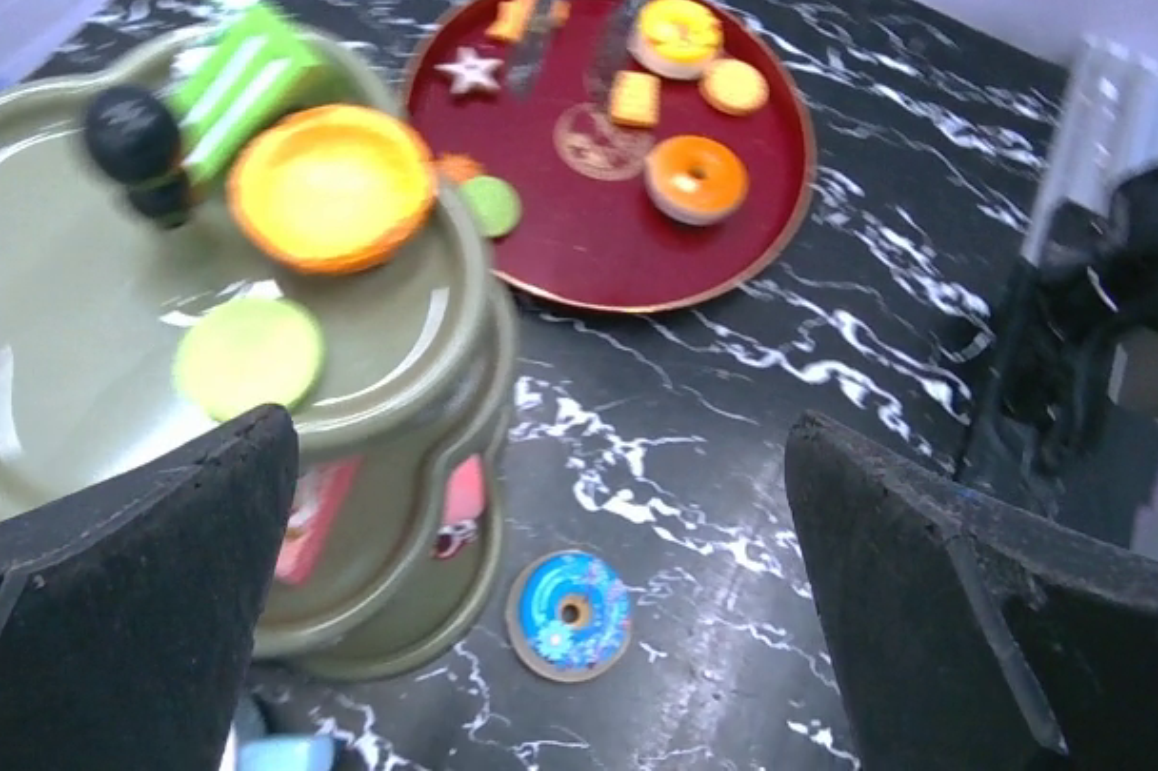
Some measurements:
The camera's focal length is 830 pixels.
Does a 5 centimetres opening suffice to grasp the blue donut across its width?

no

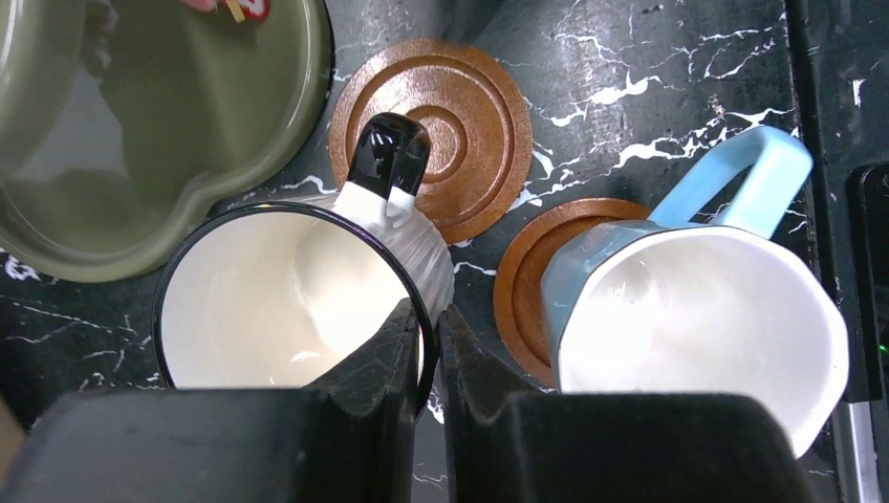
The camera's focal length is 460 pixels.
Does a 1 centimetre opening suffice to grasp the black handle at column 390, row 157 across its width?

no

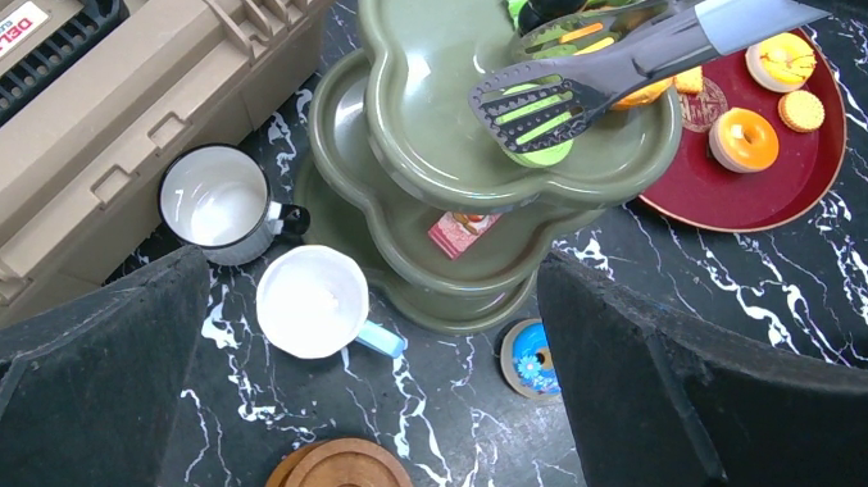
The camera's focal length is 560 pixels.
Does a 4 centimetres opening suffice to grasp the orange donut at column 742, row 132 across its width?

no

